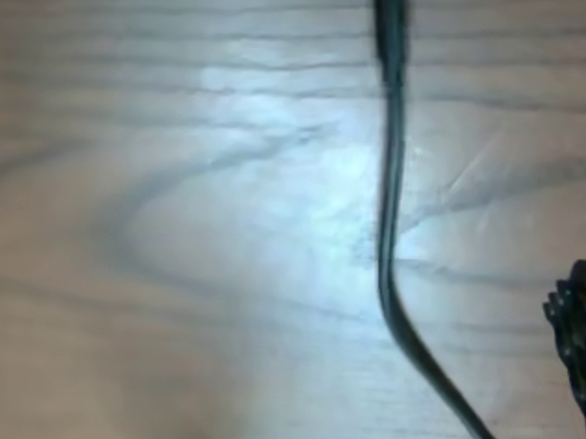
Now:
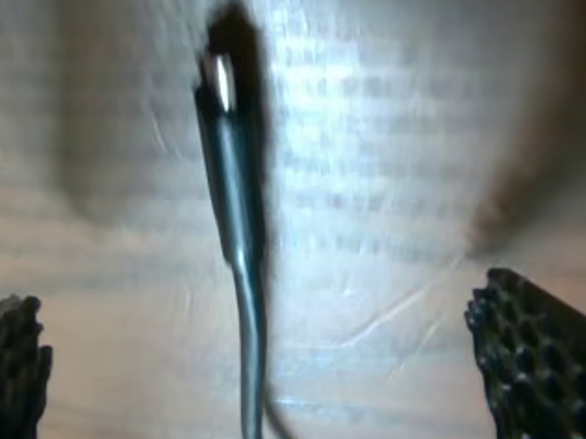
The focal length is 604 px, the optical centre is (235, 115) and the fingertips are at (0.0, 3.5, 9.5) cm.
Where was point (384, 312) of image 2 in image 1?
[464, 168]
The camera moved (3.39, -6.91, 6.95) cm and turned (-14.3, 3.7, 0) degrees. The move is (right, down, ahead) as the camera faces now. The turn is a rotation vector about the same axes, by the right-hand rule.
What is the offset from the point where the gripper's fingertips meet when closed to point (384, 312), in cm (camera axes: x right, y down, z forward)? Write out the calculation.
Same point in image 1: (464, 168)
Lens distortion: small
Corrected for the turn = (464, 168) rotated by (14.3, -3.7, 0) degrees = (422, 17)
Parallax in y = 17 − 312 = -295 px
Pixels from centre = 17 − 115 = -98 px
Depth = (focal length × move down − pixels from centre × move ahead) / parallax = (604 × (-6.91) − (-98) × 6.95) / (-295) = (-4173.64 − (-681.1)) / (-295) = -3492.54 / (-295) = 11.8 cm
Right of the camera = (x − centre x) × depth / focal length = (384 − 235) × 11.8 / 604 = 2.9 cm
Down from the camera = (y − centre y) × depth / focal length = (312 − 115) × 11.8 / 604 = 3.8 cm
Offset = (right, down, depth) − fingertips = (2.9, 3.8, 11.8) − (0.0, 3.5, 9.5) = (2.9, 0.3, 2.3) cm
Between the fingers? no
